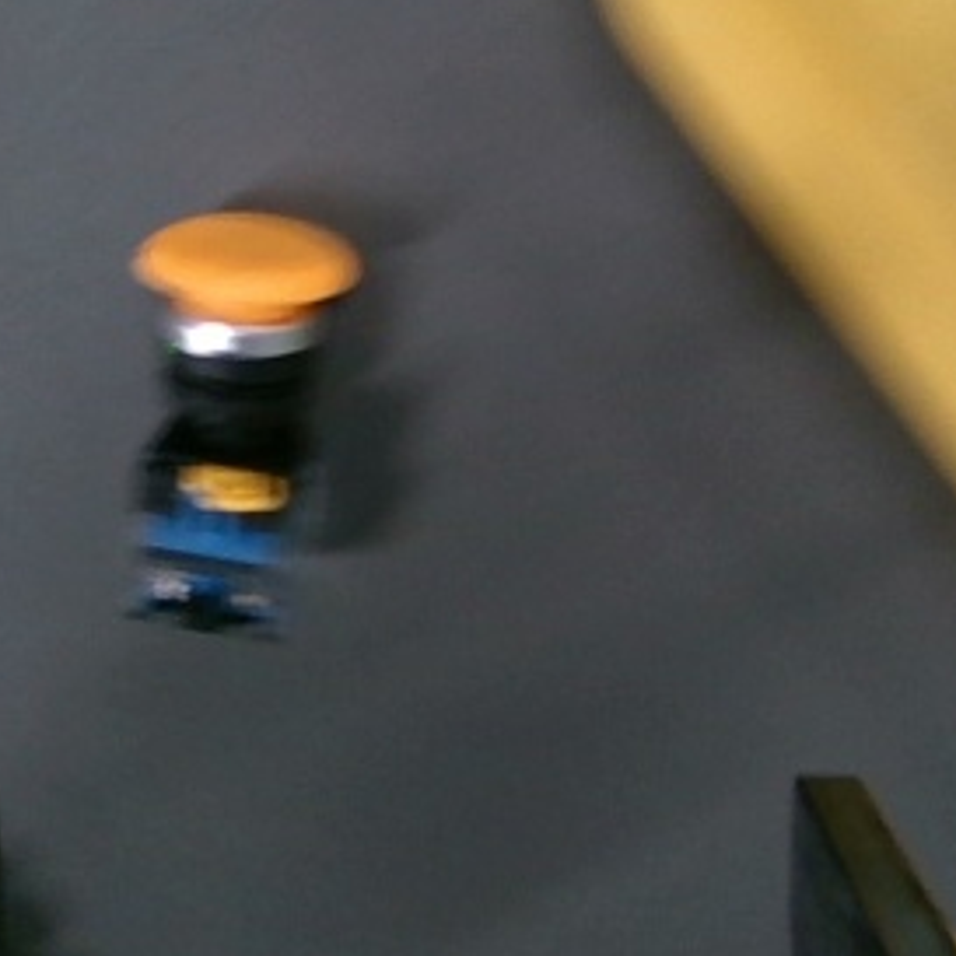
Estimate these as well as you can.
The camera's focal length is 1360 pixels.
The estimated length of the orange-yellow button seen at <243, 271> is 1.7in.
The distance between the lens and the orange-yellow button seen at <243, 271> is 9.8in.
